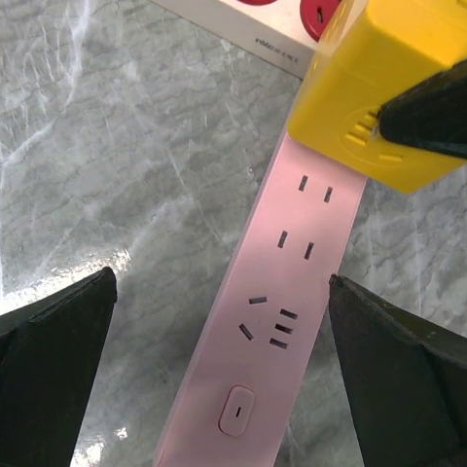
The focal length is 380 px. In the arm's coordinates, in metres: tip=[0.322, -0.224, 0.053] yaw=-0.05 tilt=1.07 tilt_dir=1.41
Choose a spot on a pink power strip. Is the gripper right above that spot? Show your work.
Pink power strip: at (240, 386)
Spot straight below the gripper: (216, 283)
Error right in the image ≈ 0.010 m
Error up in the image ≈ -0.041 m
Image right, in the arm's axes = (cos(yaw), sin(yaw)) = (cos(-0.05), sin(-0.05)) = (0.999, -0.050)
Image up, in the arm's axes = (-sin(yaw), cos(yaw)) = (0.050, 0.999)
Move = error right × image right + error up × image up = 0.010 × (0.999, -0.050) + (-0.041) × (0.050, 0.999) = (0.008, -0.041) m
New position = tip + move = (0.322, -0.224) + (0.008, -0.041) = (0.330, -0.265) m
Distance to move = √(0.008² + (-0.041)²) = 0.042 m
Lined up (within 0.02 m)? 0.042 ≥ 0.02, so no
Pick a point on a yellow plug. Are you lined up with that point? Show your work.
Yellow plug: at (380, 46)
Spot straight below the gripper: (216, 283)
Error right in the image ≈ 0.030 m
Error up in the image ≈ 0.058 m
Image right, in the arm's axes = (cos(yaw), sin(yaw)) = (cos(-0.05), sin(-0.05)) = (0.999, -0.050)
Image up, in the arm's axes = (-sin(yaw), cos(yaw)) = (0.050, 0.999)
Move = error right × image right + error up × image up = 0.030 × (0.999, -0.050) + 0.058 × (0.050, 0.999) = (0.033, 0.056) m
New position = tip + move = (0.322, -0.224) + (0.033, 0.056) = (0.355, -0.168) m
Distance to move = √(0.033² + 0.056²) = 0.065 m
Lined up (within 0.02 m)? 0.065 ≥ 0.02, so no
